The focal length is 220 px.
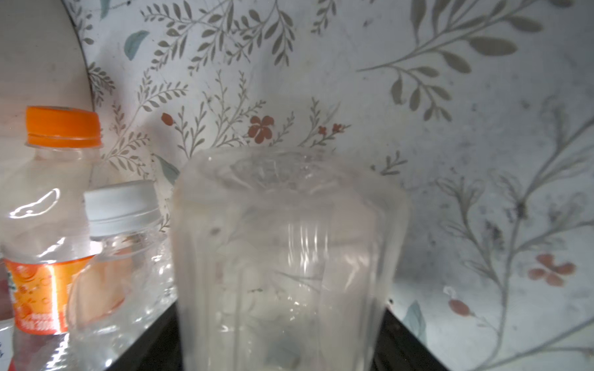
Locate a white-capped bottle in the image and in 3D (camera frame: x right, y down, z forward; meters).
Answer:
(119, 207), at (-0.079, 0.009, 0.092)

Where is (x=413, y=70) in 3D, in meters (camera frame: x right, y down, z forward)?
(0.045, -0.043, 0.091)

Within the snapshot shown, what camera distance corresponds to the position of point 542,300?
93mm

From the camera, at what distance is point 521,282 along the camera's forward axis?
0.309ft

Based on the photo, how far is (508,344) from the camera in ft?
0.326

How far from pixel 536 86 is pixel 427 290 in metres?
0.082

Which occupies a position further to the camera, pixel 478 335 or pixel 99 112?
pixel 99 112

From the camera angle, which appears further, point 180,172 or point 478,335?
point 180,172

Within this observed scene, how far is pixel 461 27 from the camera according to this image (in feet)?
0.277

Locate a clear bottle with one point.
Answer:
[281, 262]

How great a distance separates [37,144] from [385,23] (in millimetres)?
173

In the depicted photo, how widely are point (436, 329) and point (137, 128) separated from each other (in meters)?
0.197

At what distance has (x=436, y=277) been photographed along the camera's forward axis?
0.102 meters

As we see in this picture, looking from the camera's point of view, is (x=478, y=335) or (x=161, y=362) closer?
(x=161, y=362)

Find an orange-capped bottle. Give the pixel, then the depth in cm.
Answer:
[51,193], 10.7 cm

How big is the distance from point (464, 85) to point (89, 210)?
0.160 meters

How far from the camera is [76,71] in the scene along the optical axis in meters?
0.136

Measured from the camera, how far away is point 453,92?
0.291 ft

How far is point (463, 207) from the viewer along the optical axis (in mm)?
95

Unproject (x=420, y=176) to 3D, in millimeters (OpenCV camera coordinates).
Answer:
(51, -3, 97)
